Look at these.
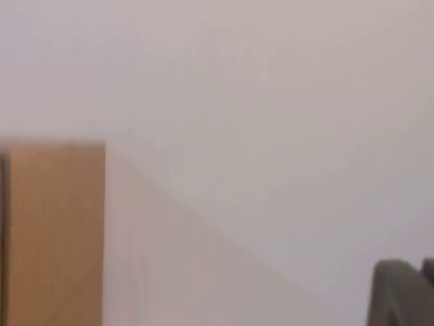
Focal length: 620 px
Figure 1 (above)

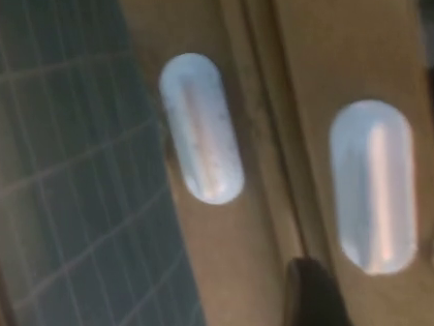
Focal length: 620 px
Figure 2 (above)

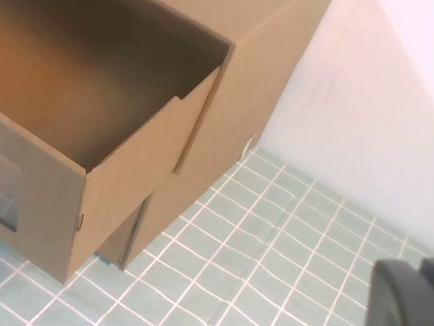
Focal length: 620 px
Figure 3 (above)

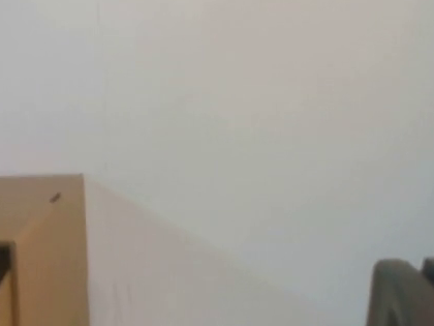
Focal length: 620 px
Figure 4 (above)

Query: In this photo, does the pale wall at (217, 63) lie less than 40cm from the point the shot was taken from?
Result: no
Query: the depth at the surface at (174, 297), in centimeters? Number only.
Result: 81.4
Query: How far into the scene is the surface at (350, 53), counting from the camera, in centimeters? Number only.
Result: 77.2
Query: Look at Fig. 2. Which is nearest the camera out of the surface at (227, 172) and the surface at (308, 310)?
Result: surface at (308, 310)
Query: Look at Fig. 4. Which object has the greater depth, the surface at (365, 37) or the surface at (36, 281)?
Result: surface at (365, 37)
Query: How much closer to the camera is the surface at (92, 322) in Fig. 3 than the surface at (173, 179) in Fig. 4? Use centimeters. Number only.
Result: 20.1
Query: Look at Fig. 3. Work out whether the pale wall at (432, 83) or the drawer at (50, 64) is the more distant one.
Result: pale wall
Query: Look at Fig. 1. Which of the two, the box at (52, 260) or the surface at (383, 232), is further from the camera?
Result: surface at (383, 232)
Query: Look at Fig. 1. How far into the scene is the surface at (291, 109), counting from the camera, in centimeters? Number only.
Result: 76.4
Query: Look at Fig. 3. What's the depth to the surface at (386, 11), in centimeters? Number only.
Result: 75.8
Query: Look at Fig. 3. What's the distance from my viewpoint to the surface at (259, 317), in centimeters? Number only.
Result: 66.3
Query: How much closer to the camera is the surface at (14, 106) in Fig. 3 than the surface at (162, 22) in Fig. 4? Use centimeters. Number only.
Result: 18.8
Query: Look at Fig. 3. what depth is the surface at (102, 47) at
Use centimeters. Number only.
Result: 64.3
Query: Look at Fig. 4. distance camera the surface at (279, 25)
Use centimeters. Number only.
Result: 76.0
